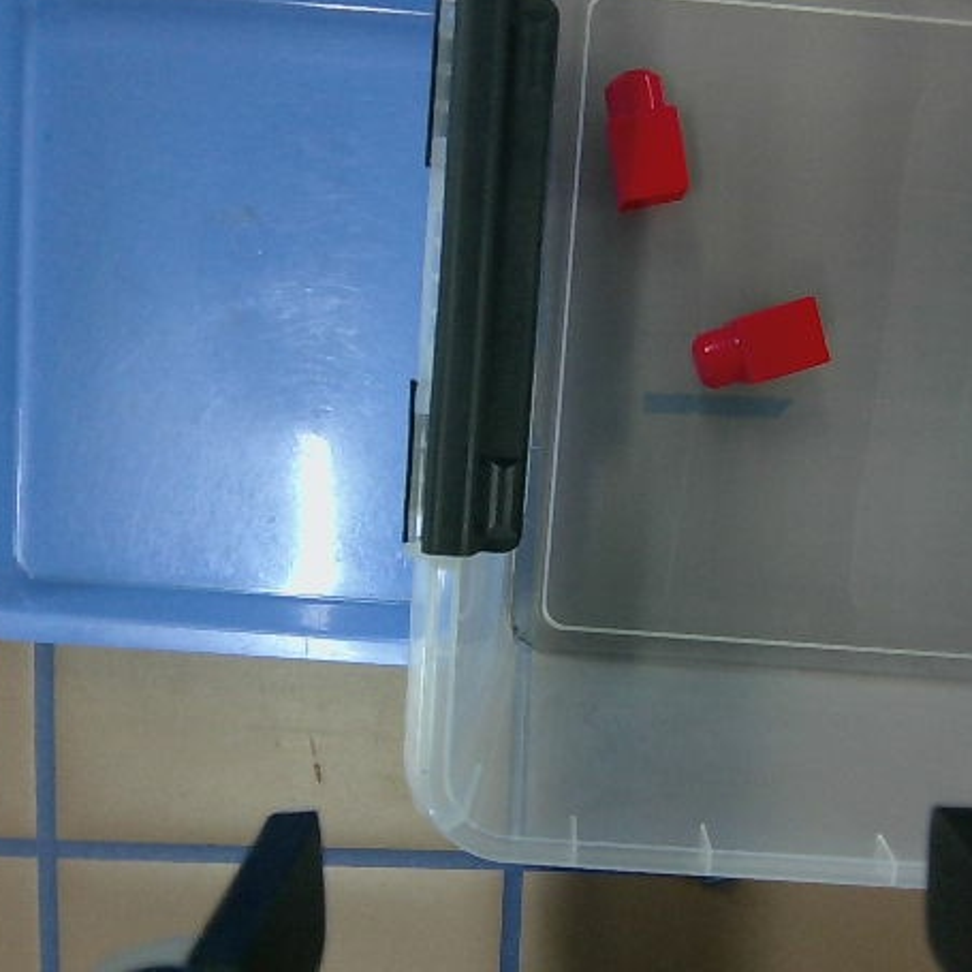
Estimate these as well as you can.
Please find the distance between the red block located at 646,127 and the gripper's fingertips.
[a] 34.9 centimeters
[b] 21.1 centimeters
a
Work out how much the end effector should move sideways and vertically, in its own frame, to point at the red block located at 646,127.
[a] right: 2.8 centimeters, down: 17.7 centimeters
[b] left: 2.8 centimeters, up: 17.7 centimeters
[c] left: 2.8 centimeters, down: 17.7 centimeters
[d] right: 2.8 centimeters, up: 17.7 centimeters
d
